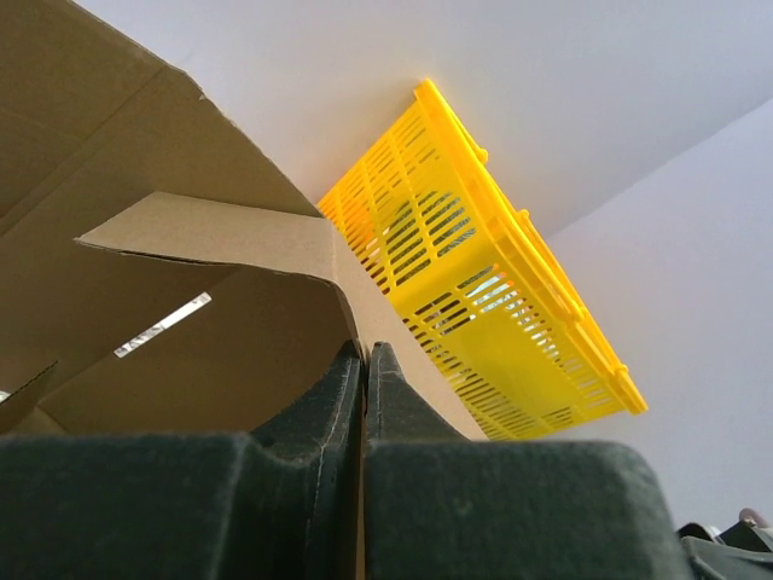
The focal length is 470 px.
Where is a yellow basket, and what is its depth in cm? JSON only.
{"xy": [463, 265], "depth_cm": 40.6}
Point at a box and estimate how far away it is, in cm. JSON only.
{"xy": [94, 271], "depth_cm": 18.7}
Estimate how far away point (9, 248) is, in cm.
17.4
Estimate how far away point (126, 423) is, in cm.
25.4
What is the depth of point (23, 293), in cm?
19.4
